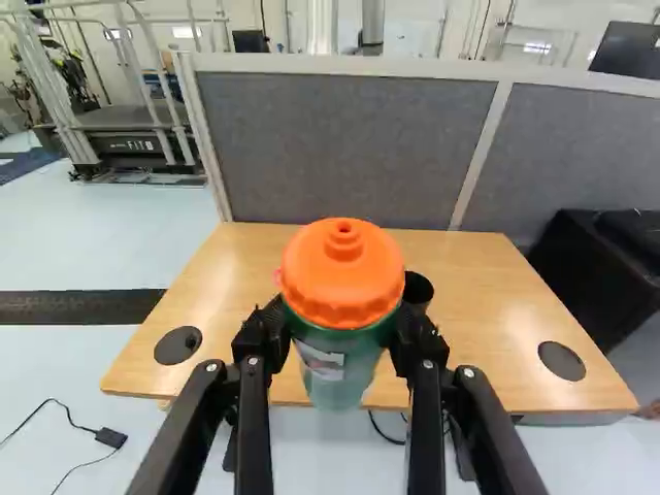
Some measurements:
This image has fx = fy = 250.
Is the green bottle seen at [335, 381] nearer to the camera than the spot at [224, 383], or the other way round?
the spot at [224, 383]

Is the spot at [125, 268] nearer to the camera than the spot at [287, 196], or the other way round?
the spot at [287, 196]

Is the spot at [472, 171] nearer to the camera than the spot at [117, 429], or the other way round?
the spot at [472, 171]

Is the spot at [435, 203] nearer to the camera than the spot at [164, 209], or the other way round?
the spot at [435, 203]

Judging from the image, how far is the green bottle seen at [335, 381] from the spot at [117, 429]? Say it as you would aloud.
one thousand three hundred fifty-three millimetres

